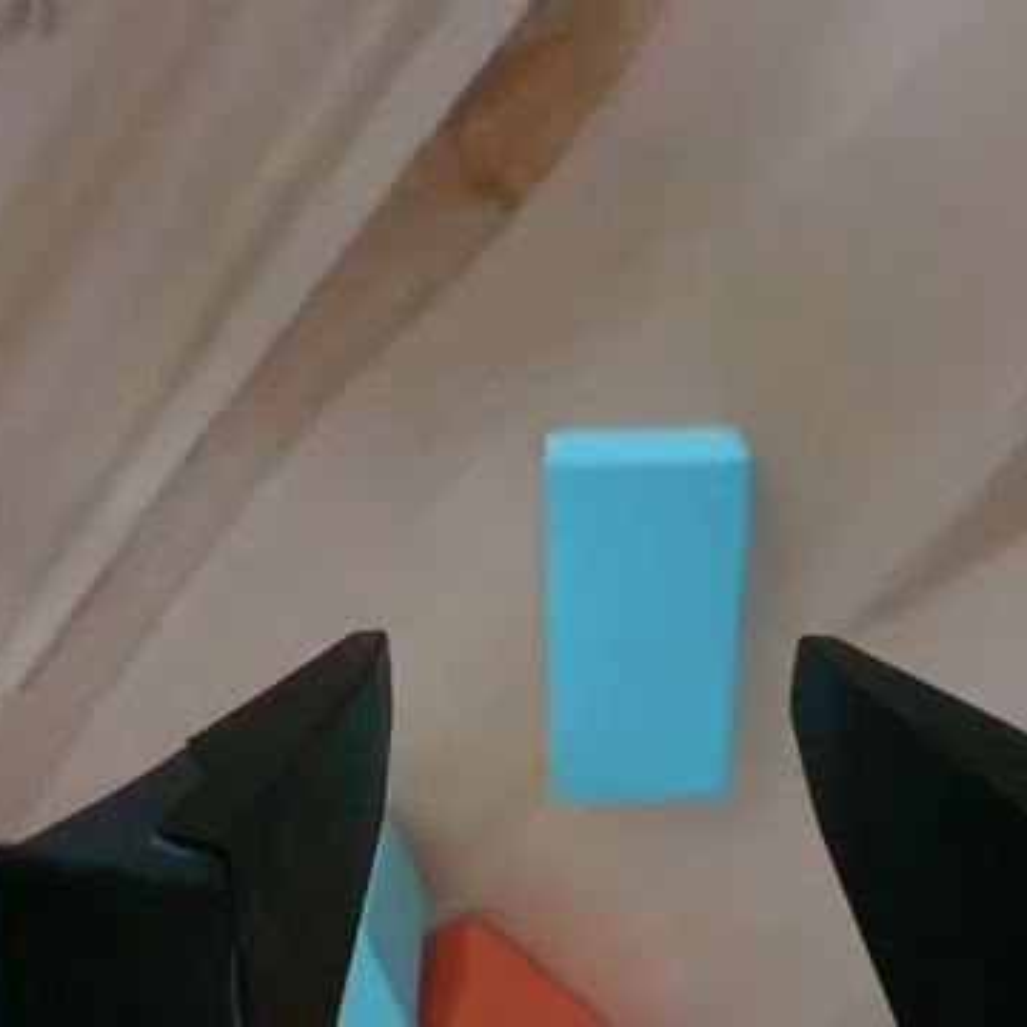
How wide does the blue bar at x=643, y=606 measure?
about 0.031 m

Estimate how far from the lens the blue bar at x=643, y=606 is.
about 0.144 m

